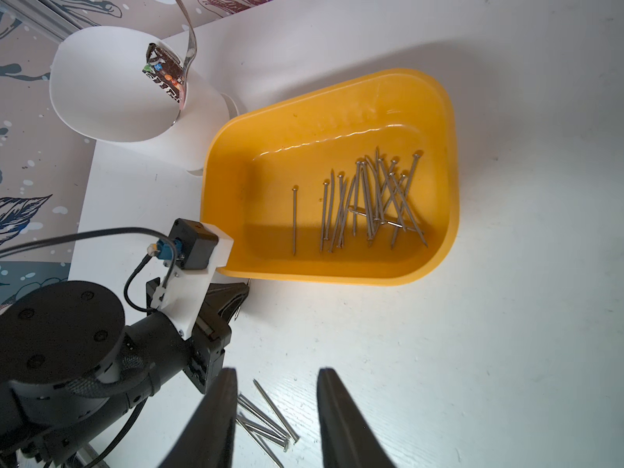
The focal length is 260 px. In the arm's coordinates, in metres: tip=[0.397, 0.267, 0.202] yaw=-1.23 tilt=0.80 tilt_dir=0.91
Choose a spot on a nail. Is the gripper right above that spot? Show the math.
Nail: pixel (296, 437)
Where the gripper would land: (370, 322)
Gap right in the picture ≈ -0.082 m
Gap up in the picture ≈ -0.116 m
Picture right, in the arm's axes = (cos(yaw), sin(yaw)) = (cos(-1.23), sin(-1.23)) = (0.334, -0.942)
Picture up, in the arm's axes = (-sin(yaw), cos(yaw)) = (0.942, 0.334)
Move = gap right · picture right + gap up · picture up = -0.082 · (0.334, -0.942) + (-0.116) · (0.942, 0.334) = (-0.137, 0.038) m
Goal = tip + move = (0.397, 0.267) + (-0.137, 0.038) = (0.260, 0.305) m
Distance to move = √((-0.137)² + 0.038²) = 0.142 m
Lined up (within 0.02 m)? 0.142 ≥ 0.02, so no
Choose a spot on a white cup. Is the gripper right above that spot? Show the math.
White cup: pixel (109, 101)
Where the gripper would land: (370, 322)
Gap right in the picture ≈ -0.255 m
Gap up in the picture ≈ 0.226 m
Picture right, in the arm's axes = (cos(yaw), sin(yaw)) = (cos(-1.23), sin(-1.23)) = (0.334, -0.942)
Picture up, in the arm's axes = (-sin(yaw), cos(yaw)) = (0.942, 0.334)
Move = gap right · picture right + gap up · picture up = -0.255 · (0.334, -0.942) + 0.226 · (0.942, 0.334) = (0.128, 0.316) m
Goal = tip + move = (0.397, 0.267) + (0.128, 0.316) = (0.525, 0.583) m
Distance to move = √(0.128² + 0.316²) = 0.341 m
Lined up (within 0.02 m)? 0.341 ≥ 0.02, so no
